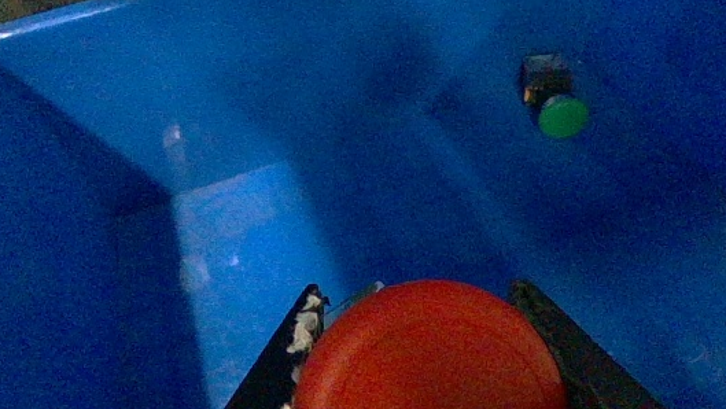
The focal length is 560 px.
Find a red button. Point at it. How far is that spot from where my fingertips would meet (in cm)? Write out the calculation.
Where the fingertips would meet: at (416, 307), depth ~ 10.0 cm
Red button: at (432, 393), depth ~ 7.1 cm
Forward = object depth - fingertip depth = 7.1 - 10.0 = -2.9 cm
Right of the fingertips ~ 0.0 cm
Down from the fingertips ~ 0.4 cm
Straight-line distance = sqrt(forward**2 + right**2 + down**2) = sqrt((-2.9)**2 + 0.0**2 + 0.4**2) = 2.9 cm
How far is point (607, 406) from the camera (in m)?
0.069
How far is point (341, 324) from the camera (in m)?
0.078
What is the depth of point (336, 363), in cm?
7.2
